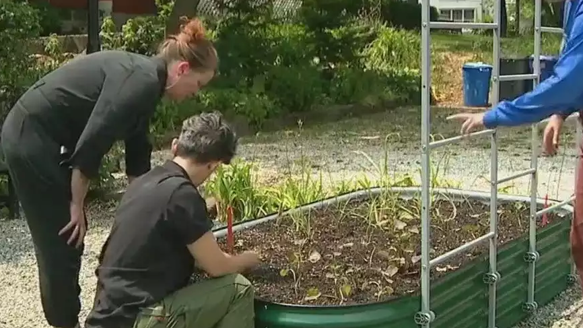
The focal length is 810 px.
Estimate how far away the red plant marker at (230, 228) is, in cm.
330.5
